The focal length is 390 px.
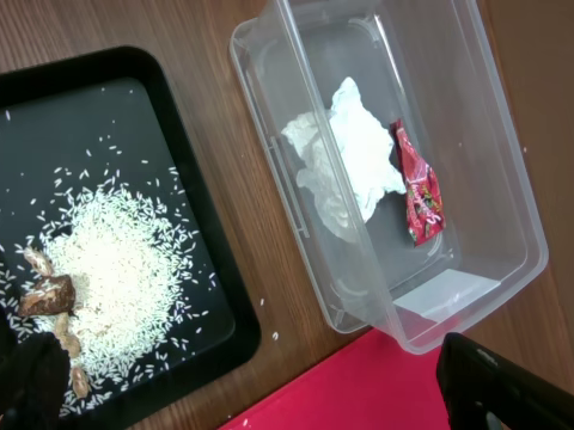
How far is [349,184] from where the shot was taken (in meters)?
0.296

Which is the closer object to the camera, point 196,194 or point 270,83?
point 196,194

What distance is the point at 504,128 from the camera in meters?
0.370

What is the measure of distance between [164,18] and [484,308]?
14.80 inches

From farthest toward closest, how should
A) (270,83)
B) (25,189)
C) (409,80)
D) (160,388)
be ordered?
(409,80), (270,83), (160,388), (25,189)

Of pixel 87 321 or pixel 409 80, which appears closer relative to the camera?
pixel 87 321

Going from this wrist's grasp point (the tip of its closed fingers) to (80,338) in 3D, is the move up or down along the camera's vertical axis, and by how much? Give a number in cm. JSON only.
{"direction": "down", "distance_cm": 6.6}

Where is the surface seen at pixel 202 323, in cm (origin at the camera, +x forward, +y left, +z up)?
(34.4, 7.6, -9.8)

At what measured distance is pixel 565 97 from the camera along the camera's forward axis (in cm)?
56.8

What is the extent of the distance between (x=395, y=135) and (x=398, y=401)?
0.291 meters

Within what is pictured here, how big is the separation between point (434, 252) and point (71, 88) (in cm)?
40.3

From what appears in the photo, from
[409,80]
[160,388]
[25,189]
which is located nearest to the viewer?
[25,189]

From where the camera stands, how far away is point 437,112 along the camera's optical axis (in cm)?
42.3

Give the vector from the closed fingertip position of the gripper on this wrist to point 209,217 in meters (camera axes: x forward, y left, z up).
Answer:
(0.243, 0.059, 0.031)

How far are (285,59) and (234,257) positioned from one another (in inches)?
7.03

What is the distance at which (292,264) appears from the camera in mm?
386

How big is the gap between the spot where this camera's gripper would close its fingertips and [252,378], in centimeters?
29.7

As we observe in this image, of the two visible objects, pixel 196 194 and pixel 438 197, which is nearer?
pixel 196 194

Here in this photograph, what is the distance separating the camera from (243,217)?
1.198 feet

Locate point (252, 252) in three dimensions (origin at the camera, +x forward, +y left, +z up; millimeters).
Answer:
(368, 33, -36)

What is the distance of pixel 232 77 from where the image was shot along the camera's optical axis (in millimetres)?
362

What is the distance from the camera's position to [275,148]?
0.379 meters

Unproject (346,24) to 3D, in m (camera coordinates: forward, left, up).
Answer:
(0.420, -0.062, 0.204)

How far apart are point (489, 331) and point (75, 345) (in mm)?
469

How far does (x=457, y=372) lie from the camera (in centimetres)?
9.0

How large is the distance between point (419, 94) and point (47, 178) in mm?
377

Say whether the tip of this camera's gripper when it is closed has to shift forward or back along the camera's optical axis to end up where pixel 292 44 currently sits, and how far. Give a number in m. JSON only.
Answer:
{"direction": "forward", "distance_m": 0.180}
